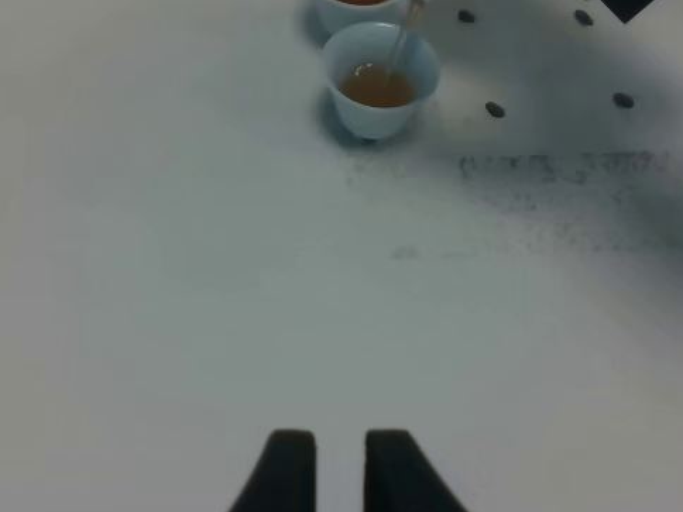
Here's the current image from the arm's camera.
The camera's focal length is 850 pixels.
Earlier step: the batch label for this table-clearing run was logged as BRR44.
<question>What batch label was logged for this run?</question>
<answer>The batch label logged was BRR44.</answer>
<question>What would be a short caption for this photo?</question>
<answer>Gripper above a pale table with small cups</answer>
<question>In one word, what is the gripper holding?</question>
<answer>Nothing</answer>
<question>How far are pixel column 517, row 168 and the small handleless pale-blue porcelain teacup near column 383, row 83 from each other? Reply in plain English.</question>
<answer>Straight-line distance, pixel column 517, row 168 to the small handleless pale-blue porcelain teacup near column 383, row 83: 80 mm.</answer>
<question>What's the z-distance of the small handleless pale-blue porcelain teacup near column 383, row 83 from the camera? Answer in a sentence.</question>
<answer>The distance between the lens and the small handleless pale-blue porcelain teacup near column 383, row 83 is 434 mm.</answer>
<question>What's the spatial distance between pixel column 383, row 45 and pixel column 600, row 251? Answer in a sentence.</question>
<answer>The distance from pixel column 383, row 45 to pixel column 600, row 251 is 146 mm.</answer>
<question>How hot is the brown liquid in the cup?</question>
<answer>I can't tell the liquid's temperature from a photo.</answer>
